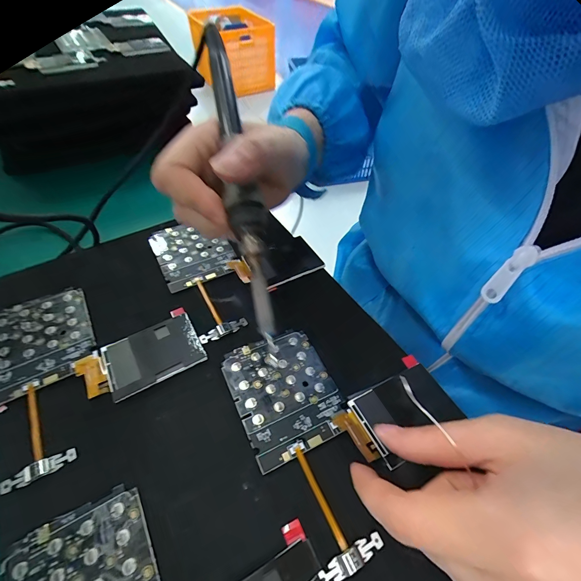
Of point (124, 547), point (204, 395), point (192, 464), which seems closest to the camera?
point (124, 547)

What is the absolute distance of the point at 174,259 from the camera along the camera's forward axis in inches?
10.83

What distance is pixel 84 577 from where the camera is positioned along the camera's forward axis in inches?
5.74

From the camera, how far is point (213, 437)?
189mm

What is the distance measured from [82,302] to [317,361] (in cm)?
18.2

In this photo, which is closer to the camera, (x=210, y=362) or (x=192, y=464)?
(x=192, y=464)

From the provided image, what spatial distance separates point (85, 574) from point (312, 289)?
0.211 m

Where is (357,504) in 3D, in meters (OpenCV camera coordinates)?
(0.035, 0.112, 0.168)

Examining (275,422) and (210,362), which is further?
(210,362)

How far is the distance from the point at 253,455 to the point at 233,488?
0.74 inches

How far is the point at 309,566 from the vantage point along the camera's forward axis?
5.92 inches

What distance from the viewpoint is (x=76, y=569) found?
14.7 cm

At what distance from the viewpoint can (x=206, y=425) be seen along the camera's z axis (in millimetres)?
194

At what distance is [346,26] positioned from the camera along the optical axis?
11.01 inches

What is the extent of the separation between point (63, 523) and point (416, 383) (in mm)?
208

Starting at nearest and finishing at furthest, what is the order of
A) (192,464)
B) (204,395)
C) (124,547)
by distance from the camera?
1. (124,547)
2. (192,464)
3. (204,395)

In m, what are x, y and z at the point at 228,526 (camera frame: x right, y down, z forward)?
(-0.031, 0.120, 0.163)

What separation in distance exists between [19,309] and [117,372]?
101 mm

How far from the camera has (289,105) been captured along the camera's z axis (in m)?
0.269

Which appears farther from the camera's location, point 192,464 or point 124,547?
point 192,464

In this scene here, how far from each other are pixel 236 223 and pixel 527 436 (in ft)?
0.541

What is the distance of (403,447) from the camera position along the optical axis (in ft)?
0.528

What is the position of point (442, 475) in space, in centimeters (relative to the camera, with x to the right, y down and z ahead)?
(7.3, 8.9, 15.4)
